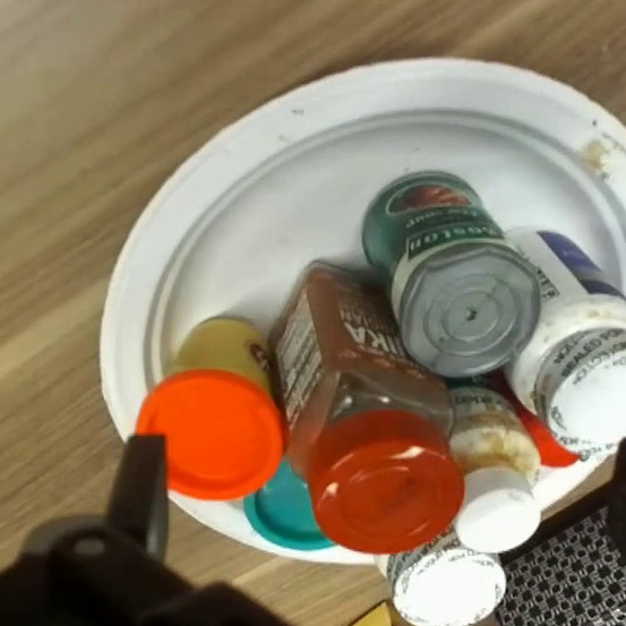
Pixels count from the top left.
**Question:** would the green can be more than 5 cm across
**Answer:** nope

